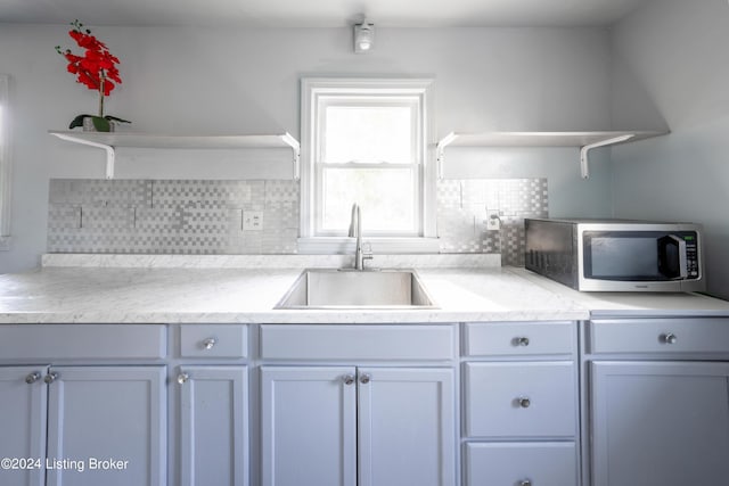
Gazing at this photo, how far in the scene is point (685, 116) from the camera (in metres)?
1.63

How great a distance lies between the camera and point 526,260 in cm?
205

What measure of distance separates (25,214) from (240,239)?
1.15 metres

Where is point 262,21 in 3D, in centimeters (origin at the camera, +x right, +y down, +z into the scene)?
(-54, -117, 202)

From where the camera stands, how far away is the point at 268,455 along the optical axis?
1234mm

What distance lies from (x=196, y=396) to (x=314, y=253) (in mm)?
998

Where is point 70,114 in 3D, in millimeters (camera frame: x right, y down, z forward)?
(-1577, -689, 2051)

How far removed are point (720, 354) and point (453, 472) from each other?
37.4 inches

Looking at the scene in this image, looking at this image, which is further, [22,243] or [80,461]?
[22,243]

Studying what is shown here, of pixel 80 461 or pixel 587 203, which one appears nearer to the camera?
pixel 80 461

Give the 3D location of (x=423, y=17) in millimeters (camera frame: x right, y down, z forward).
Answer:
(306, -1176, 1996)

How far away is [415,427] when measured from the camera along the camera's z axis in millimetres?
1244

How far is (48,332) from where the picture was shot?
122 centimetres

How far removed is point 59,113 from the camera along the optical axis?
2053 millimetres

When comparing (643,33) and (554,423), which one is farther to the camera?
(643,33)

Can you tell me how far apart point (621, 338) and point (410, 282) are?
0.95 metres

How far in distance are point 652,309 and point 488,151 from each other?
1137 mm

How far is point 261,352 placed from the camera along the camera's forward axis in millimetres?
1244

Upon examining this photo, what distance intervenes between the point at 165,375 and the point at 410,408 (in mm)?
803

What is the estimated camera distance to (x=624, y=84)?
200 centimetres

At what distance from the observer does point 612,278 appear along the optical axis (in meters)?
1.46
